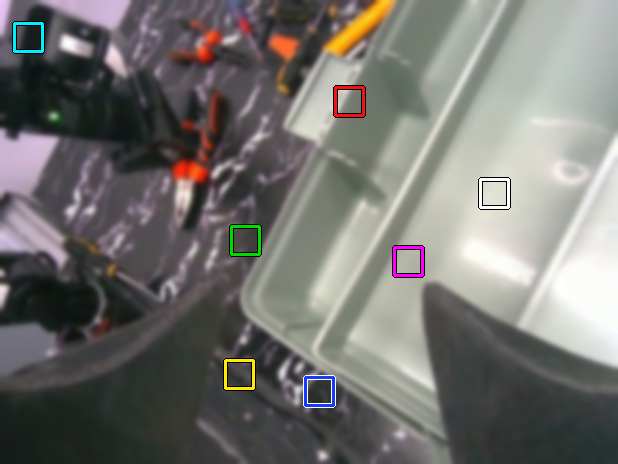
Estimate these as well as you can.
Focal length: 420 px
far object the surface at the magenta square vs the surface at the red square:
the surface at the red square
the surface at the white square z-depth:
28.7 cm
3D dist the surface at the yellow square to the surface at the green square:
15.9 cm
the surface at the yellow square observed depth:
48.6 cm
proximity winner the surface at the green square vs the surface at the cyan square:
the surface at the cyan square
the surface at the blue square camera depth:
44.1 cm
